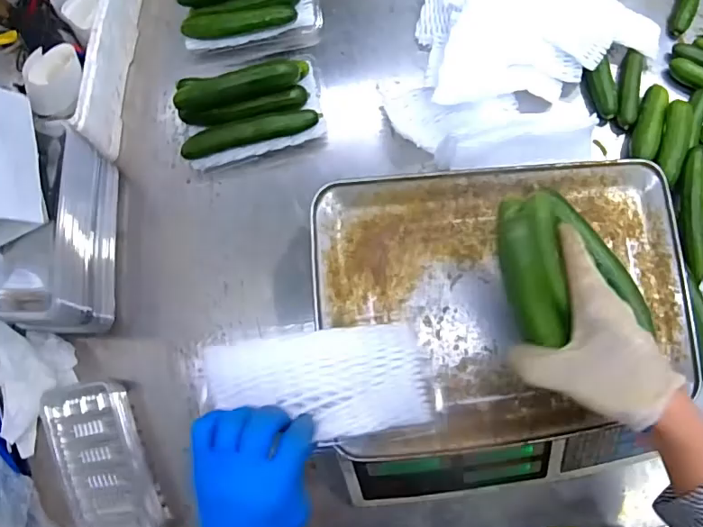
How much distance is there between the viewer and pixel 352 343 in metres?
0.410

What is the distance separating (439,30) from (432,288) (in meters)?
0.329

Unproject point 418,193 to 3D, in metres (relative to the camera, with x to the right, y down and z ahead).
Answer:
(0.059, -0.062, 0.484)

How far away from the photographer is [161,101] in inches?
26.04

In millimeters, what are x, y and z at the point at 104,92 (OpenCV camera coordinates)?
(-306, -187, 593)

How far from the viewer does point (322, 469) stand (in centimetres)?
55.3

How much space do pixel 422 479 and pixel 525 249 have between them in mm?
266

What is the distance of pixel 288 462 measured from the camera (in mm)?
349

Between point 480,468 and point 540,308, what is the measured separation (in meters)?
0.211

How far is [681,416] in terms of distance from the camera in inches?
12.39

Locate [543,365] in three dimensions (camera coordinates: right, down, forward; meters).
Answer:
(0.123, 0.069, 0.344)

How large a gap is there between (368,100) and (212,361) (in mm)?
360

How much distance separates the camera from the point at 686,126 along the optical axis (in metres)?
0.535

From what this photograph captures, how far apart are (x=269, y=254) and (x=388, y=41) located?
29.7cm

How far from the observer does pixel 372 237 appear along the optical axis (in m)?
0.484

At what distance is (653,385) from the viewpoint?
0.328m

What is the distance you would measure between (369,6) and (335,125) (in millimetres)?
176

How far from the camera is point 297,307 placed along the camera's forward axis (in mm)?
587

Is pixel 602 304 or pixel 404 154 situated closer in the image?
pixel 602 304
